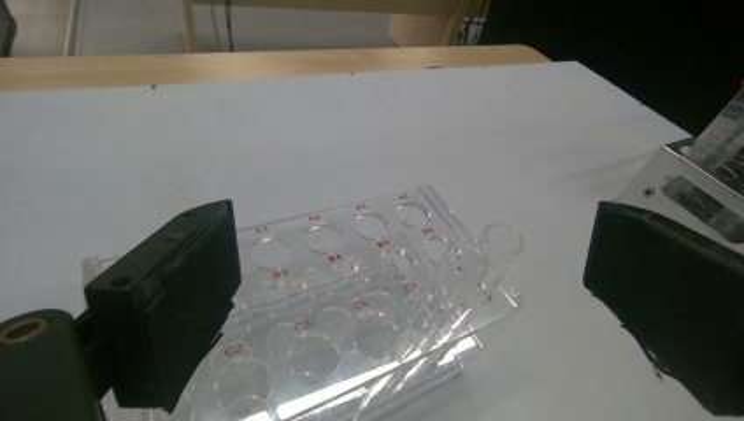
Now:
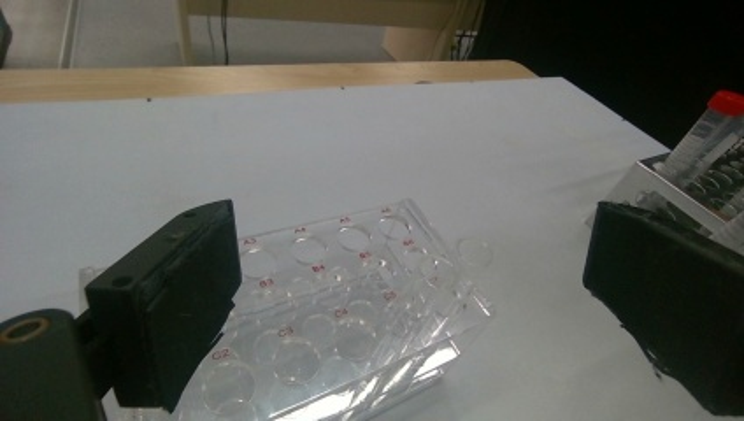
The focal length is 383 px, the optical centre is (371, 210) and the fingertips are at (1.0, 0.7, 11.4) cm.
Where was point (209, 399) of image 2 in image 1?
[222, 396]
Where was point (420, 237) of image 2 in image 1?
[439, 225]
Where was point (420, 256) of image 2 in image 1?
[442, 245]
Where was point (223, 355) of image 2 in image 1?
[237, 350]
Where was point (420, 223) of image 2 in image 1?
[439, 210]
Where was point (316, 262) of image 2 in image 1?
[332, 251]
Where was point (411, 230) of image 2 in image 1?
[430, 218]
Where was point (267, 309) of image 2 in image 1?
[281, 301]
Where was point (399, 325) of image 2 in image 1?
[420, 317]
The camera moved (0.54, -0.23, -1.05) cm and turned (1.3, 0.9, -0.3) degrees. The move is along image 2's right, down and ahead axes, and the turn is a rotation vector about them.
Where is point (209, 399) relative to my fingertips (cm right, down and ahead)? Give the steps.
In image 1: (222, 396)
Lens distortion: small
Corrected for the turn = (222, 396) rotated by (-1.3, -0.9, 0.3) degrees = (212, 407)
Shift in y = 407 - 399 = 8 px, too small to triangulate
Depth ≈ 12.7 cm
Right of the camera = (x - centre x) * depth / focal length = (209 - 371) * 12.7 / 383 = -5.4 cm
Down from the camera = (y - centre y) * depth / focal length = (399 - 210) * 12.7 / 383 = 6.3 cm
From the fingertips = (right, down, depth) - fingertips = (-5.4, 6.3, 12.7) - (1.0, 0.7, 11.4) = (-6.4, 5.6, 1.3) cm
Would closing now pinch that exact spot? no
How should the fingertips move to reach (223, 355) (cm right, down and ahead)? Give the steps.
In image 1: (237, 350)
Lens distortion: small
Corrected for the turn = (237, 350) rotated by (-1.3, -0.9, 0.3) degrees = (228, 360)
Shift in x = 228 - 223 = 5 px, too small to triangulate
Depth ≈ 13.8 cm
Right of the camera = (x - centre x) * depth / focal length = (223 - 371) * 13.8 / 383 = -5.3 cm
Down from the camera = (y - centre y) * depth / focal length = (355 - 210) * 13.8 / 383 = 5.2 cm
From the fingertips = (right, down, depth) - fingertips = (-5.3, 5.2, 13.8) - (1.0, 0.7, 11.4) = (-6.3, 4.5, 2.4) cm
Would closing now pinch that exact spot? no
